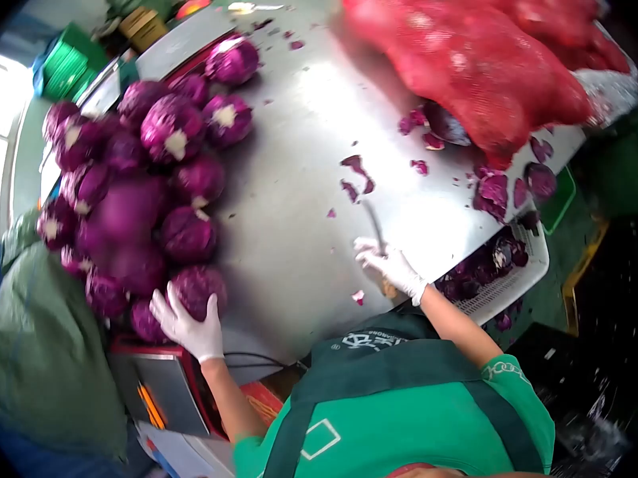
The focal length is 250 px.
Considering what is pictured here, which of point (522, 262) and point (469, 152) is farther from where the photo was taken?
point (522, 262)

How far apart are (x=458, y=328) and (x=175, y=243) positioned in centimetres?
50.3

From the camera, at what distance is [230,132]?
0.427 metres

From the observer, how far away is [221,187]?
1.539ft

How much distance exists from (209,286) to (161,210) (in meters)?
0.192

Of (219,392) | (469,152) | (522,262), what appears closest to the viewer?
(219,392)

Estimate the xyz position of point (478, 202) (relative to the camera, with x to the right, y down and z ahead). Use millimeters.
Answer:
(365, -85, 470)

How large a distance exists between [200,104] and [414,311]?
650mm

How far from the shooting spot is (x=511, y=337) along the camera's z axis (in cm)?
102.1

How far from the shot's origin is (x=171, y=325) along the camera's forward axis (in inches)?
13.14

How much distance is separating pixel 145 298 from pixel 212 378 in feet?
0.661

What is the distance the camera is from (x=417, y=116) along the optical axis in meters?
0.497

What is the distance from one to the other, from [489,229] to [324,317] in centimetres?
43.7

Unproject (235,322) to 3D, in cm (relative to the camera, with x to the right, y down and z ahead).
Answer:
(-18.7, 18.8, 50.9)

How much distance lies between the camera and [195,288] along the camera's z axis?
14.94 inches

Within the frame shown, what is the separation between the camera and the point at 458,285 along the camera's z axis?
0.892 meters

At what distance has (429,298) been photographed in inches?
15.17

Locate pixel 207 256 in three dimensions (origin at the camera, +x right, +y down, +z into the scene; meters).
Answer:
(-0.218, 0.034, 0.447)

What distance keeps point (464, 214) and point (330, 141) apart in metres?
0.347

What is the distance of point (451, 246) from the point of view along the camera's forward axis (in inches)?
19.20

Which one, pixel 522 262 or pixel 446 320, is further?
pixel 522 262

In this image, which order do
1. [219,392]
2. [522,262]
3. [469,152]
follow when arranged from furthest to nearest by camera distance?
1. [522,262]
2. [469,152]
3. [219,392]

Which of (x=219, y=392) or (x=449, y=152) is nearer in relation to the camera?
(x=219, y=392)
